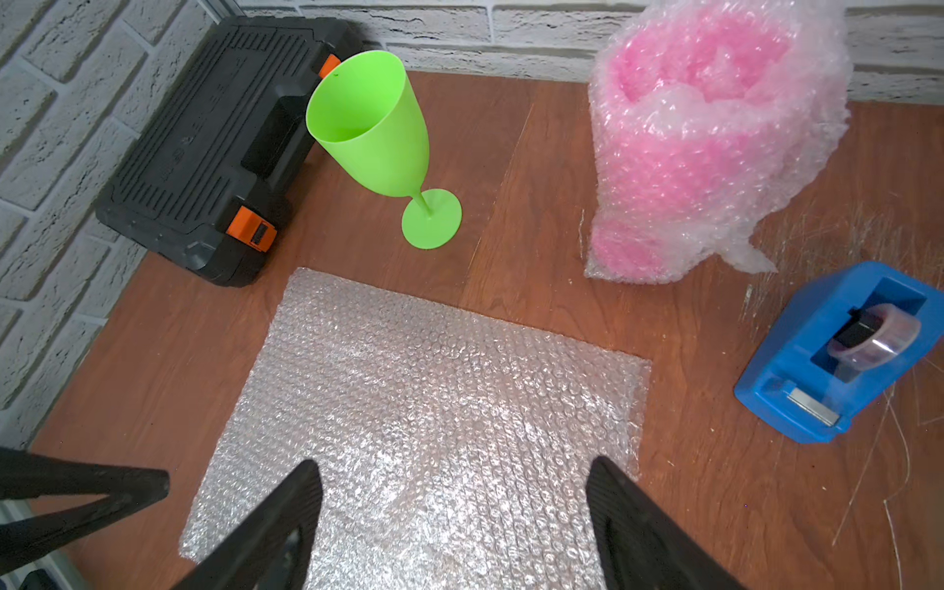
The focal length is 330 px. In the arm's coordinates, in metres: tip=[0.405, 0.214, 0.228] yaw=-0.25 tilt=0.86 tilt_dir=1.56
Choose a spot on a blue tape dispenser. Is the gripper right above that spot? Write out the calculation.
Blue tape dispenser: at (811, 355)
Where the gripper would land: (524, 444)
Gap right in the image ≈ 0.200 m
Gap up in the image ≈ 0.058 m
Image right, in the arm's axes = (cos(yaw), sin(yaw)) = (cos(-0.25), sin(-0.25)) = (0.969, -0.247)
Image up, in the arm's axes = (-sin(yaw), cos(yaw)) = (0.247, 0.969)
Move = gap right × image right + gap up × image up = 0.200 × (0.969, -0.247) + 0.058 × (0.247, 0.969) = (0.208, 0.007) m
New position = tip + move = (0.405, 0.214) + (0.208, 0.007) = (0.613, 0.221) m
Length of the move = √(0.208² + 0.007²) = 0.208 m
Lined up (within 0.02 m)? 0.208 ≥ 0.02, so no
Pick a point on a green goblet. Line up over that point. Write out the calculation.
Green goblet: at (365, 148)
Where the gripper would land: (524, 444)
Gap right in the image ≈ -0.090 m
Gap up in the image ≈ 0.191 m
Image right, in the arm's axes = (cos(yaw), sin(yaw)) = (cos(-0.25), sin(-0.25)) = (0.969, -0.247)
Image up, in the arm's axes = (-sin(yaw), cos(yaw)) = (0.247, 0.969)
Move = gap right × image right + gap up × image up = -0.090 × (0.969, -0.247) + 0.191 × (0.247, 0.969) = (-0.040, 0.207) m
New position = tip + move = (0.405, 0.214) + (-0.040, 0.207) = (0.365, 0.421) m
Length of the move = √((-0.040)² + 0.207²) = 0.211 m
Lined up already (within 0.02 m)? 0.211 ≥ 0.02, so no
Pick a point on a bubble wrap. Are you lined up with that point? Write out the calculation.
Bubble wrap: at (719, 82)
Where the gripper would land: (524, 444)
Gap right in the image ≈ 0.125 m
Gap up in the image ≈ 0.169 m
Image right, in the arm's axes = (cos(yaw), sin(yaw)) = (cos(-0.25), sin(-0.25)) = (0.969, -0.247)
Image up, in the arm's axes = (-sin(yaw), cos(yaw)) = (0.247, 0.969)
Move = gap right × image right + gap up × image up = 0.125 × (0.969, -0.247) + 0.169 × (0.247, 0.969) = (0.163, 0.133) m
New position = tip + move = (0.405, 0.214) + (0.163, 0.133) = (0.568, 0.347) m
Length of the move = √(0.163² + 0.133²) = 0.210 m
Lined up (within 0.02 m)? 0.210 ≥ 0.02, so no
